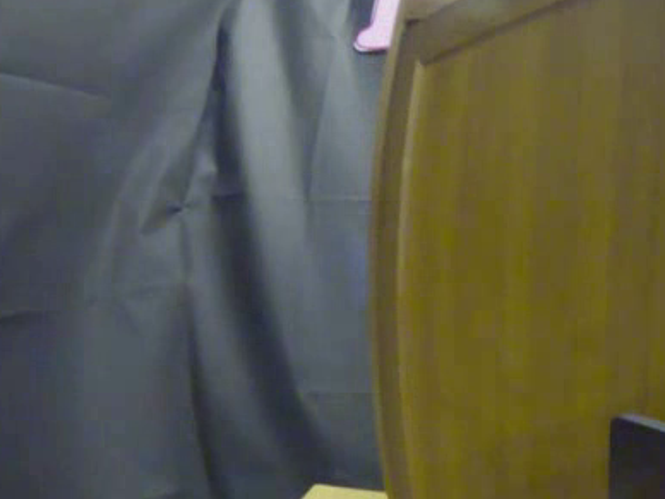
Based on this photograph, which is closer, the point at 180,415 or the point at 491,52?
the point at 491,52

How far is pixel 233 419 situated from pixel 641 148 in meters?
1.036

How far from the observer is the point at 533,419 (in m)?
0.206

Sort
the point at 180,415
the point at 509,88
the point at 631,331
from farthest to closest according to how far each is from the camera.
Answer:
the point at 180,415 → the point at 509,88 → the point at 631,331

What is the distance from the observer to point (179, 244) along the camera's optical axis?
1.098m

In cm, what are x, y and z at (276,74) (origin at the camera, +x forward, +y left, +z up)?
(117.0, 15.8, 41.7)

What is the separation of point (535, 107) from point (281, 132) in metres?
0.969

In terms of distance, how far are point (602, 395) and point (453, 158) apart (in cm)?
15.1

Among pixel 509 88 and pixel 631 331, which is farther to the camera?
pixel 509 88

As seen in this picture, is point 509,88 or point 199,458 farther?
point 199,458

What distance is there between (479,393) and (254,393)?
2.888 feet

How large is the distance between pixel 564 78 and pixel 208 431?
105.3 centimetres

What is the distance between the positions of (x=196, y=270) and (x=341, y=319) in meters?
0.331

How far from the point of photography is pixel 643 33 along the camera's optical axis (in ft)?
0.512

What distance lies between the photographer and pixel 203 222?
1133mm

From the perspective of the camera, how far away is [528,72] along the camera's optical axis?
21.3 cm

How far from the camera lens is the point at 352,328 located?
1.034 meters

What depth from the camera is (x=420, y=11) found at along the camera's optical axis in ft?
1.030

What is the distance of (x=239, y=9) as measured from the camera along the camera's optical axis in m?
1.235

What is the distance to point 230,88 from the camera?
1179 millimetres

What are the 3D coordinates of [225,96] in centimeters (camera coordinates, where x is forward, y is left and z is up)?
(118.2, 27.2, 36.4)

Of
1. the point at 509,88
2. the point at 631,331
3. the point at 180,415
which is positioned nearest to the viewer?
the point at 631,331

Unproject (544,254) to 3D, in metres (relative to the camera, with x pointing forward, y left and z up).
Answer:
(0.200, -0.082, -0.002)
